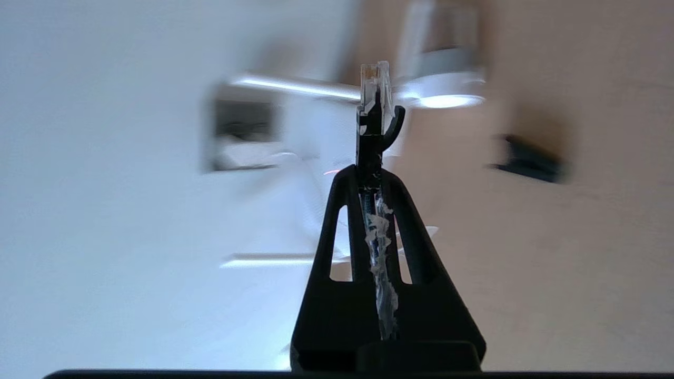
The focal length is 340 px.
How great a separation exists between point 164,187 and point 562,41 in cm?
43.3

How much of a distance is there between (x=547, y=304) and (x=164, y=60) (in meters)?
0.454

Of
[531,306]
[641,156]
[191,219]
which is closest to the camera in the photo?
[641,156]

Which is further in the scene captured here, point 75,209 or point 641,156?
point 75,209

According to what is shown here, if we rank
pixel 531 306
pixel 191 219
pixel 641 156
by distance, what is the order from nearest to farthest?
pixel 641 156, pixel 531 306, pixel 191 219

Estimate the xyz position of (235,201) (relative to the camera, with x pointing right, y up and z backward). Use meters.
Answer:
(-0.141, -0.010, -0.471)

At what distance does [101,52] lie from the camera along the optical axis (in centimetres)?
33.0

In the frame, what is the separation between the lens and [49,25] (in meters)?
0.303

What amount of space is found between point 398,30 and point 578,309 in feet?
1.165

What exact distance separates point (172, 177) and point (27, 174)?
0.435ft

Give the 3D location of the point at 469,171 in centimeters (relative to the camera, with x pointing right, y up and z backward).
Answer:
(14.1, 2.4, -36.5)

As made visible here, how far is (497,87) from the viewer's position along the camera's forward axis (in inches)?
12.87

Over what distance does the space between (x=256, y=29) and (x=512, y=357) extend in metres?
0.457

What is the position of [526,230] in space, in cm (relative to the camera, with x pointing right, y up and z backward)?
(17.9, -3.4, -32.3)

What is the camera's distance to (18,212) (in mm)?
346

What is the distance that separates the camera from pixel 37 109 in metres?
0.321

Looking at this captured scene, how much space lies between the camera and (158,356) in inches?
20.00

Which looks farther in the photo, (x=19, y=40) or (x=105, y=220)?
(x=105, y=220)

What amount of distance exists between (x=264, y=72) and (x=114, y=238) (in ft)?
0.885

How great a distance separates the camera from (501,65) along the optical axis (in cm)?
32.1

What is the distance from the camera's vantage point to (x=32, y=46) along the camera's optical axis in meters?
0.303

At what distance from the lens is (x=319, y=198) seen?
55.0 cm

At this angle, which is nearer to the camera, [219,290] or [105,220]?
[105,220]
